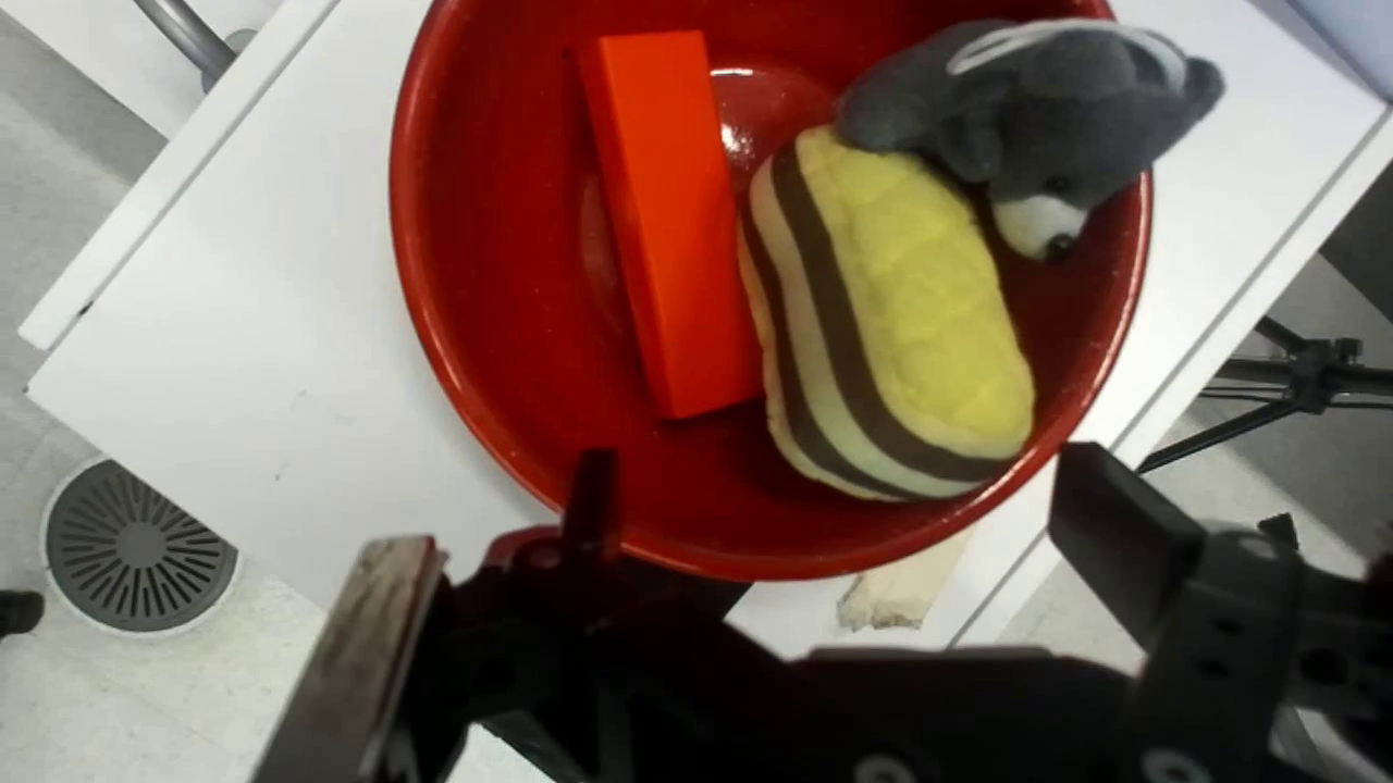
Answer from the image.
1. What does the toy seen at 897,371 measure across?
A. 92 millimetres
B. 54 millimetres
B
2. The toy seen at 897,371 — depth?
A. 160 millimetres
B. 75 millimetres
A
3. what depth is the bowl seen at 501,224 at
A. 112 millimetres
B. 190 millimetres
C. 323 millimetres
B
4. How much does the toy seen at 897,371 measure along its longest side?
A. 76 millimetres
B. 20 millimetres
C. 39 millimetres
A
5. How far off is the orange block seen at 645,72 from whoever took this picture?
A. 192 millimetres
B. 300 millimetres
A
